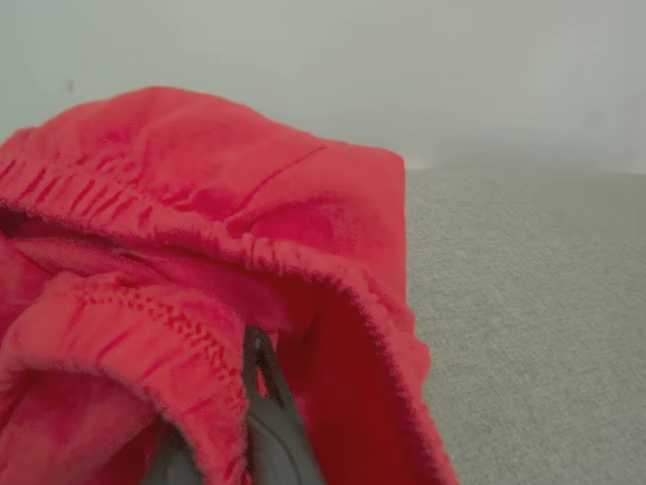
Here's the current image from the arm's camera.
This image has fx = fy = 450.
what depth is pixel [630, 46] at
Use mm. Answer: ~572 mm
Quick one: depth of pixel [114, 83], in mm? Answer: ~391 mm
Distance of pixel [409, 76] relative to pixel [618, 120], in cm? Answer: ~33.4 cm
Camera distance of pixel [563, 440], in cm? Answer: ~16.7 cm
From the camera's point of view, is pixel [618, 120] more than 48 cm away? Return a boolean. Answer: true
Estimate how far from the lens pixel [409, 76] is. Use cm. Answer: ~50.6 cm
